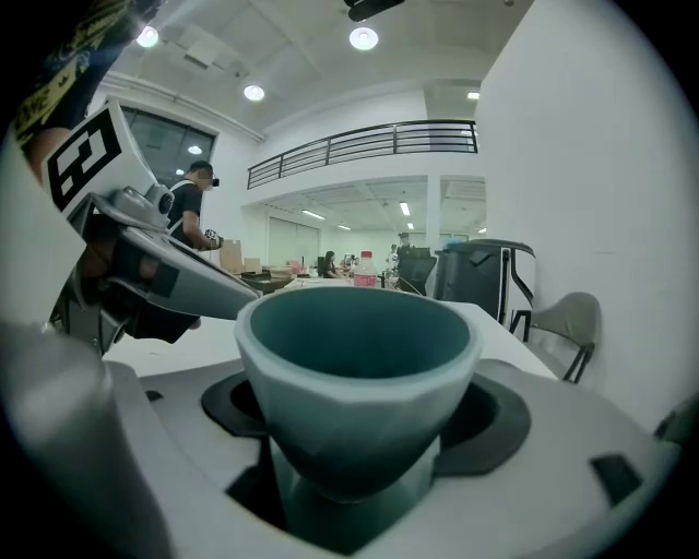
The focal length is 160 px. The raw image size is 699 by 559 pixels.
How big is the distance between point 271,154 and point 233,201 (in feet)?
5.91

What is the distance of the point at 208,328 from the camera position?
0.802 ft

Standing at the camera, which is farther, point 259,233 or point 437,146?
point 259,233

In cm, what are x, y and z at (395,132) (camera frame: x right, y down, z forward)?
(83.2, -282.5, 259.6)

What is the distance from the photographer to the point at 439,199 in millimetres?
2331

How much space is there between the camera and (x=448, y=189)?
9.229 ft

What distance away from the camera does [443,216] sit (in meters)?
4.76

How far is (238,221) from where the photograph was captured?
434.2 centimetres

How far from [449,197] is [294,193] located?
3.62 m

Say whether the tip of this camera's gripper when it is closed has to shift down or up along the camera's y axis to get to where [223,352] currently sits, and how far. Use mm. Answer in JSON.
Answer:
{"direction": "down", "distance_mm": 58}

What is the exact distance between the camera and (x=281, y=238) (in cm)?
597.9

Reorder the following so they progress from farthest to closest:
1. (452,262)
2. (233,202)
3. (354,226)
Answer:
1. (354,226)
2. (233,202)
3. (452,262)

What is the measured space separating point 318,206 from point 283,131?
8.538 feet

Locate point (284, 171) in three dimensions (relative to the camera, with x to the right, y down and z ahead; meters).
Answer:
(-1.823, -2.731, 3.736)

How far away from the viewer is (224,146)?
3.29m

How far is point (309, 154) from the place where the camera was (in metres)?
3.40

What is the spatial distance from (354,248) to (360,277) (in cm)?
620.0

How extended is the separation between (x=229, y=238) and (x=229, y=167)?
2.15 m

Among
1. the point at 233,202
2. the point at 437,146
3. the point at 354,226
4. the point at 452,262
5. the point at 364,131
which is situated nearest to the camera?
the point at 452,262

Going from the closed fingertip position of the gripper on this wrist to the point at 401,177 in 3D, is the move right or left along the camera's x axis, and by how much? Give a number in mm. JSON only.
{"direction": "right", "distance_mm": 846}

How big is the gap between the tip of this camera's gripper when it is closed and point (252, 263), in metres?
5.95

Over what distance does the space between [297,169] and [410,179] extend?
2.75m

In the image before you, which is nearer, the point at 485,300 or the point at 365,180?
the point at 485,300

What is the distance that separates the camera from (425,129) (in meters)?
2.38

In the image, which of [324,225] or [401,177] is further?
[324,225]

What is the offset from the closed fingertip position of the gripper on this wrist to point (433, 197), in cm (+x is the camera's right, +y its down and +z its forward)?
(128.9, -132.3, 226.3)

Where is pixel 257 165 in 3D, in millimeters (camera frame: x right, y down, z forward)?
(-2948, -3367, 4053)
